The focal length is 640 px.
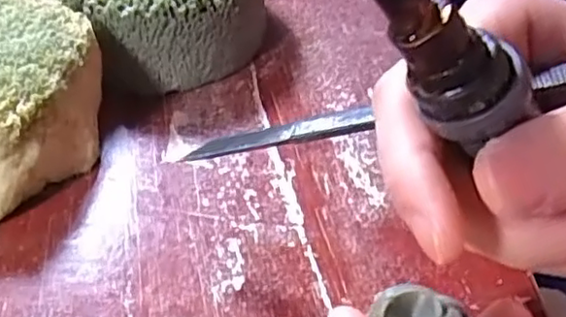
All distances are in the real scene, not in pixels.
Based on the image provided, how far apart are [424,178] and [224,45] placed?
0.146 m

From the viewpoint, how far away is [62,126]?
0.218 metres

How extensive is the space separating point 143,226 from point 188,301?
33 mm

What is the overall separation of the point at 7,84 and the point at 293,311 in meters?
0.120

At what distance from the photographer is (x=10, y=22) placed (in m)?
0.224

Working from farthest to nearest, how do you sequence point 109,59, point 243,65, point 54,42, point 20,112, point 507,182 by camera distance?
point 243,65 > point 109,59 > point 54,42 > point 20,112 > point 507,182

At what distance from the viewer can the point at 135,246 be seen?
216 millimetres

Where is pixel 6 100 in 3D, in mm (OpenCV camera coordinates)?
(-92, -19, 200)

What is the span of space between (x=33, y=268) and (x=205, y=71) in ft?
0.367

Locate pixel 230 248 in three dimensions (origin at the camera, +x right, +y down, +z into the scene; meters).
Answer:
(-0.019, 0.031, 0.221)

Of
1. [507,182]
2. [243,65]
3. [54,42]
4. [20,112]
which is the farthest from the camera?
[243,65]

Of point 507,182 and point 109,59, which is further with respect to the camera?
point 109,59

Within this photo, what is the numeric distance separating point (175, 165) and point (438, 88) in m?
0.127

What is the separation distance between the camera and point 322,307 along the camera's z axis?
0.211 meters

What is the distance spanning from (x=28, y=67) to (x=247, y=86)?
0.101 meters

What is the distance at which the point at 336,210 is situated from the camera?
239 mm

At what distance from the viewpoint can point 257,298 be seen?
20.9 cm

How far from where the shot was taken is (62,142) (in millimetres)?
220

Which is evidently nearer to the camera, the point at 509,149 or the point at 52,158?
the point at 509,149

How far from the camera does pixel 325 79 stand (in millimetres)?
290

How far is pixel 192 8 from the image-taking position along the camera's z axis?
25.0cm

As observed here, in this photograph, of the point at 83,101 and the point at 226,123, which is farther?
the point at 226,123

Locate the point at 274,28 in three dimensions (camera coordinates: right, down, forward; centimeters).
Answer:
(-0.5, -6.4, 31.1)
